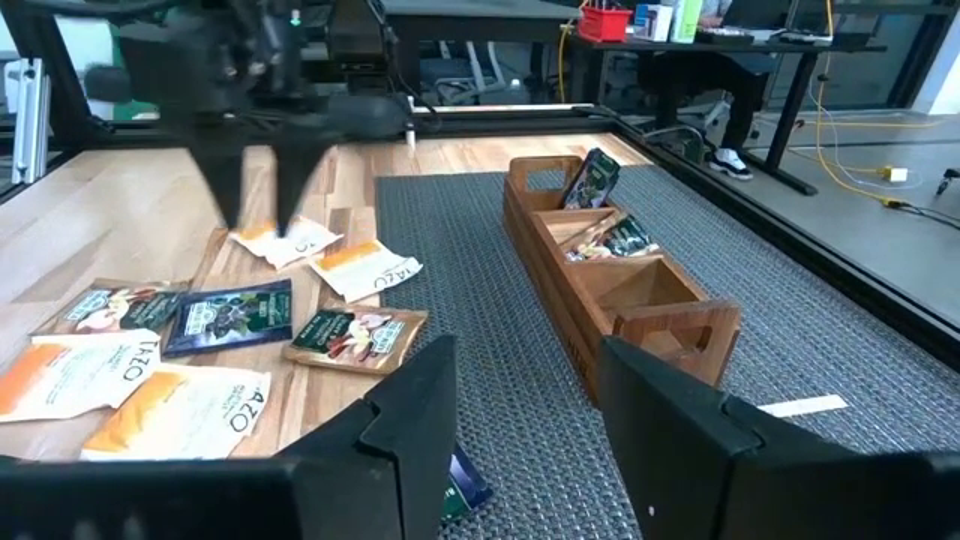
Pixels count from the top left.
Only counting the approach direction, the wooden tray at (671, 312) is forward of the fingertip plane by 13.1 centimeters.
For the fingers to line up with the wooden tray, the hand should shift 8.4 centimeters to the right.
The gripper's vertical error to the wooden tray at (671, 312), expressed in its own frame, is 5.2 centimeters down.
